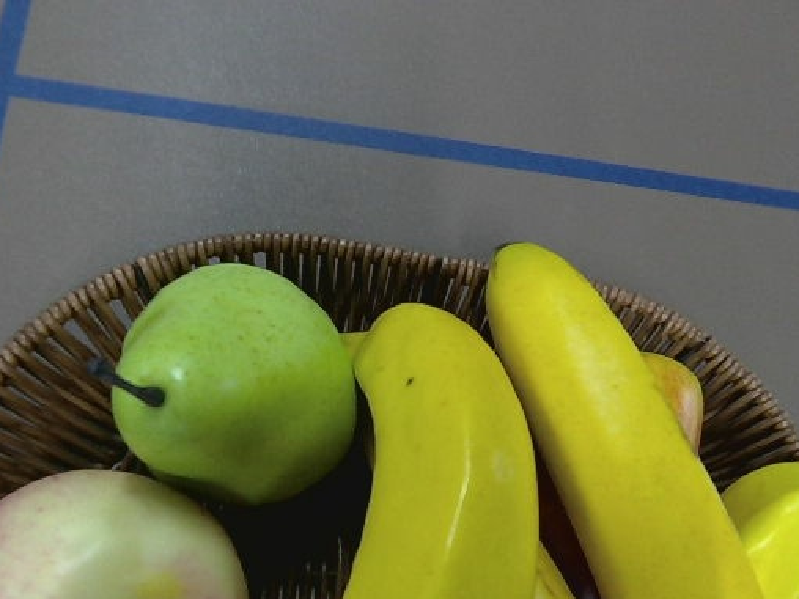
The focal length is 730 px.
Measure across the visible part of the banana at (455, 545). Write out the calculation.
Physical size ≈ 3.8 cm
Endpoints: (363, 530), (535, 559)
Size in the image = √((535 - 363)² + (559 - 530)²) = 174 px
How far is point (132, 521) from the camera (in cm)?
18.7
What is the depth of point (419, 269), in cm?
25.4
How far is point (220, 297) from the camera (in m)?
0.196
